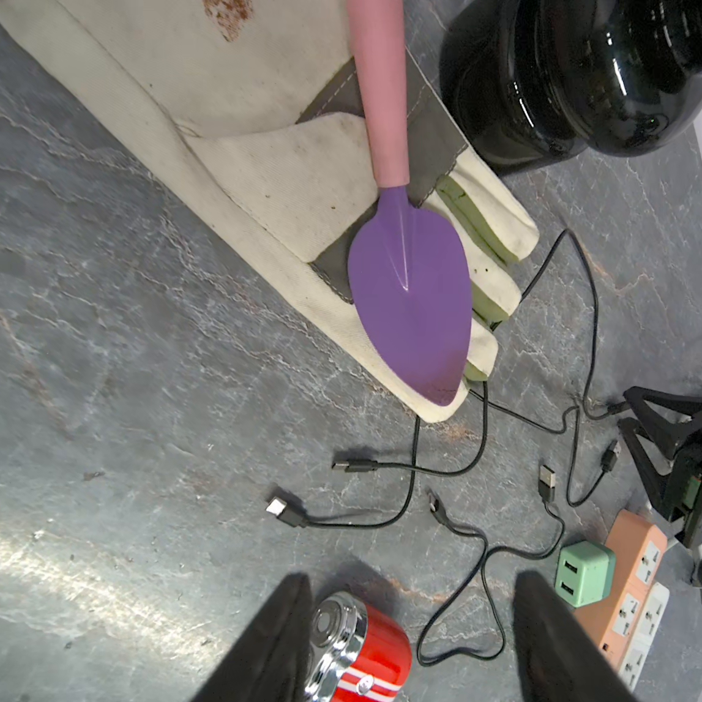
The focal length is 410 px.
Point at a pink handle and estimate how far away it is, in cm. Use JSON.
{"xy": [384, 111], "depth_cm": 19.5}
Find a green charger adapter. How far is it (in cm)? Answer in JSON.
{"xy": [584, 575], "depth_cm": 34.3}
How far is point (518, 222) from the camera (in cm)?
26.0
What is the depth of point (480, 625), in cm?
31.8
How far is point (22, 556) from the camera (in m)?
0.16
